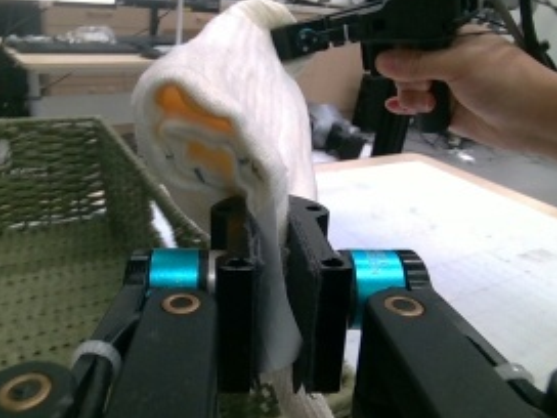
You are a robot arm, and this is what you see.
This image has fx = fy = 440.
1. how far apart the spot at pixel (x=365, y=173) and the cloth near (x=238, y=121)
A straight line from the spot at pixel (x=365, y=173) to the cloth near (x=238, y=121) would be 689 mm long.
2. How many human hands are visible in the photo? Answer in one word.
One
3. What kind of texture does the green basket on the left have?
A woven texture
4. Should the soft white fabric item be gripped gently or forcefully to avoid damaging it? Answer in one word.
Gently
5. Between the cloth near (x=238, y=121) and the spot at pixel (x=78, y=199), which is nearer the lens?
Of the spot at pixel (x=78, y=199) and the cloth near (x=238, y=121), the one in front from the camera's view is the cloth near (x=238, y=121).
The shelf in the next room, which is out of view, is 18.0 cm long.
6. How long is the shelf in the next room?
18.0 cm
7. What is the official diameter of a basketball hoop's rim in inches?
18 inches
